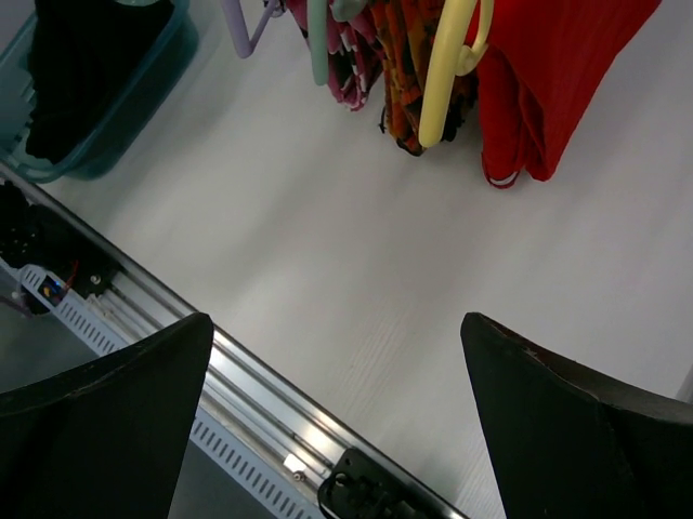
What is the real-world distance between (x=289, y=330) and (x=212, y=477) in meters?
0.201

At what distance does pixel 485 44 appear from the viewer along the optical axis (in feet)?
0.615

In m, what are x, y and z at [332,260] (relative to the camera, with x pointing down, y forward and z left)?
(-0.004, 0.533, 0.017)

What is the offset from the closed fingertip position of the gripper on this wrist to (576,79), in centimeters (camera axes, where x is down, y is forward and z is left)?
(-16.0, 17.1, -17.9)

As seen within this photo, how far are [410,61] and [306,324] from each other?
12.70 inches

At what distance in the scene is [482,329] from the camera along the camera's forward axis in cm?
13.3

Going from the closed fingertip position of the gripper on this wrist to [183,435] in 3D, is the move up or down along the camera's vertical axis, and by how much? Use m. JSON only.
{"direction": "down", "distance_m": 0.030}

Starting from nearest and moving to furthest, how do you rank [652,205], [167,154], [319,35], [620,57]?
1. [319,35]
2. [652,205]
3. [620,57]
4. [167,154]

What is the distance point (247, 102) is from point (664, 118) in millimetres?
525

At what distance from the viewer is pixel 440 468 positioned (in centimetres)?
45.5

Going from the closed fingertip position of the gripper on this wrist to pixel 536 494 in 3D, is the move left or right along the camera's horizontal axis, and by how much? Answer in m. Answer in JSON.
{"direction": "right", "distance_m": 0.047}

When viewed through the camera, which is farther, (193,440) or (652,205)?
(193,440)

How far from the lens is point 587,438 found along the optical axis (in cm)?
7.5

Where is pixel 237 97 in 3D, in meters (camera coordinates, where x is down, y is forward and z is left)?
(-0.243, 0.620, 0.160)

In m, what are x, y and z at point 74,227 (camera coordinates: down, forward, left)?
(-0.054, 0.642, 0.416)

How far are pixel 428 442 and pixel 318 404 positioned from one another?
13.1 centimetres

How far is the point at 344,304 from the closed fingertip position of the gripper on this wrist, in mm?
370

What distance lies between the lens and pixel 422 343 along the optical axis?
486mm

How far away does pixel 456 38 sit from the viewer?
0.150m

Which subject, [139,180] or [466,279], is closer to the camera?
[466,279]

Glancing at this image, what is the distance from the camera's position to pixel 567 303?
457 millimetres

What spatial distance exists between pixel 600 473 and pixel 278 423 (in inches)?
18.84

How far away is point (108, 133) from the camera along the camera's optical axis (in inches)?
23.83

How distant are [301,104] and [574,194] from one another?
369mm

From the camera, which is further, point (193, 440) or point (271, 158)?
point (271, 158)

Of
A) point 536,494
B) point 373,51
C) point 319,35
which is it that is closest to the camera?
point 536,494

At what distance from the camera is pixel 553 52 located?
22.9cm
